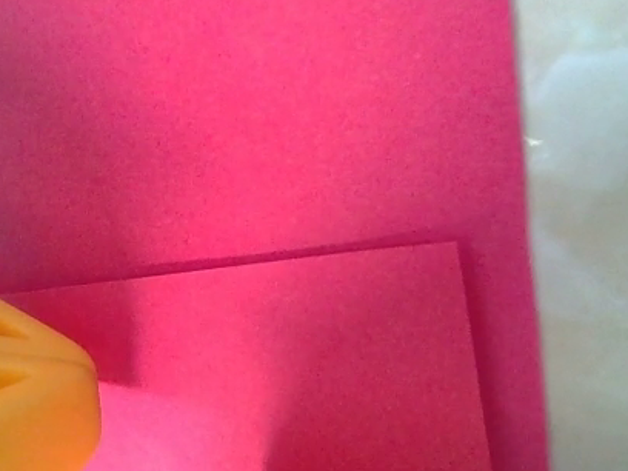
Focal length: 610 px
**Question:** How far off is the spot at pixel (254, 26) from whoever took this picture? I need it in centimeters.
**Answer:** 7.8 centimeters

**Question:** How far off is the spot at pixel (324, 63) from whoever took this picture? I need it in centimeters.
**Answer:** 7.5 centimeters

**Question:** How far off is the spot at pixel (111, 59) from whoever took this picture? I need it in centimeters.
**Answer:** 8.8 centimeters

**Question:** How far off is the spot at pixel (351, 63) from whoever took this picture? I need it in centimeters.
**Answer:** 7.4 centimeters

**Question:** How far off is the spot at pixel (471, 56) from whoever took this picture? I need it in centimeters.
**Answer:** 6.8 centimeters

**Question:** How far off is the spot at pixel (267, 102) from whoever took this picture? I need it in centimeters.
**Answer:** 7.9 centimeters

